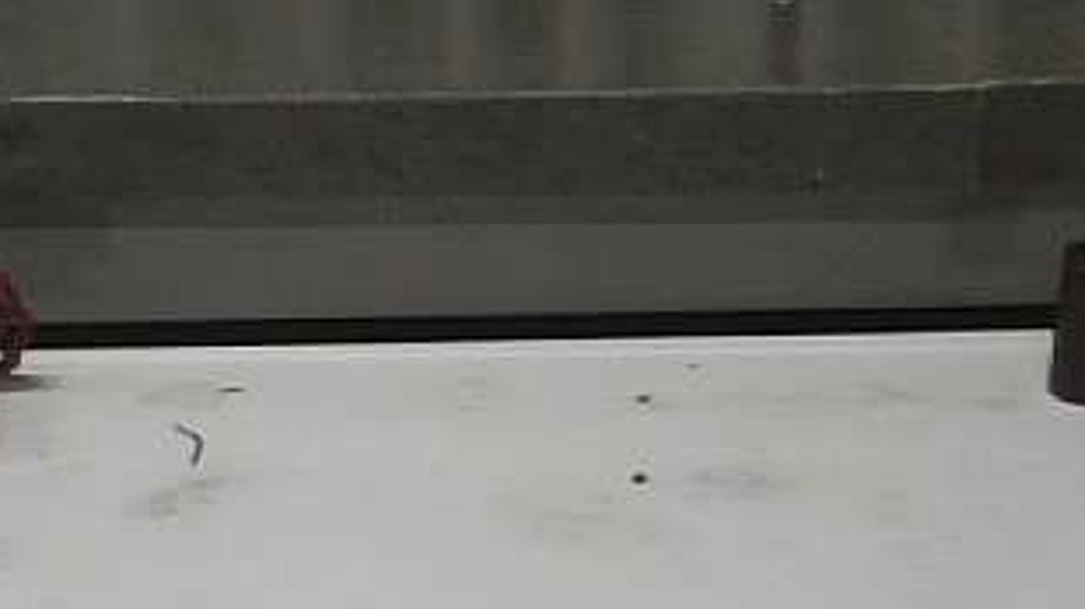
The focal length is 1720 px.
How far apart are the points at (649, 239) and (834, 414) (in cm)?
11.0
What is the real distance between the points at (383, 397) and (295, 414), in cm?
3.3
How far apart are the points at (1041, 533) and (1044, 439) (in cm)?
6.9
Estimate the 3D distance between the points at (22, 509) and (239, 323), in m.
0.152
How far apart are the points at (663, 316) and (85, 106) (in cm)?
22.8
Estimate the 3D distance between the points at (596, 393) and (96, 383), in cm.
18.3
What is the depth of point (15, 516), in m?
0.533
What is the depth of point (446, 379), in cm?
63.2
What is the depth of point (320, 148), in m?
0.621
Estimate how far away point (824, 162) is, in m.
0.622
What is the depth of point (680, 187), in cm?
63.0
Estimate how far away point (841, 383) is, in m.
0.621
